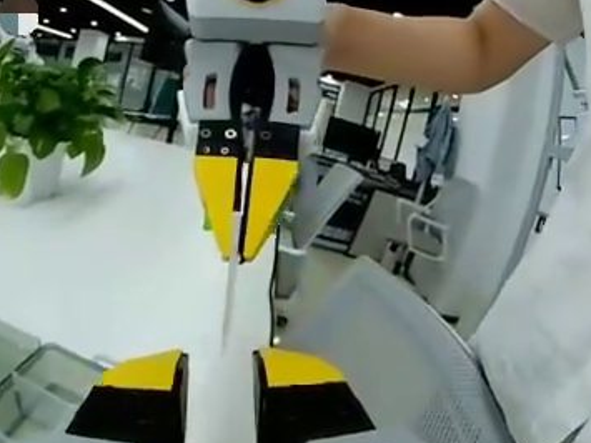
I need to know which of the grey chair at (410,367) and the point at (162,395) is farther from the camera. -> The grey chair at (410,367)
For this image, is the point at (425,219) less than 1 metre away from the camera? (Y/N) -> N
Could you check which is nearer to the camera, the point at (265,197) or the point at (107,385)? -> The point at (107,385)
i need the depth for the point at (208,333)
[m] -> 0.391 metres
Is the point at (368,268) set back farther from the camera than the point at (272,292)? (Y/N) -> N
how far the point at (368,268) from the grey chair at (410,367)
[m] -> 0.130 metres
